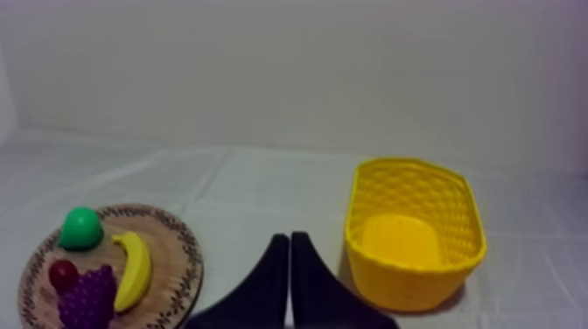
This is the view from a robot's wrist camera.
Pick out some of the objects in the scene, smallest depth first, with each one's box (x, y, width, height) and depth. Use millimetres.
- purple grape bunch: [58, 265, 58, 64]; 334 mm
- small red fruit: [49, 259, 30, 35]; 369 mm
- yellow banana: [112, 231, 39, 81]; 389 mm
- round wooden plate: [18, 204, 185, 125]; 413 mm
- green toy fruit: [59, 207, 44, 43]; 440 mm
- yellow basket: [346, 158, 140, 154]; 531 mm

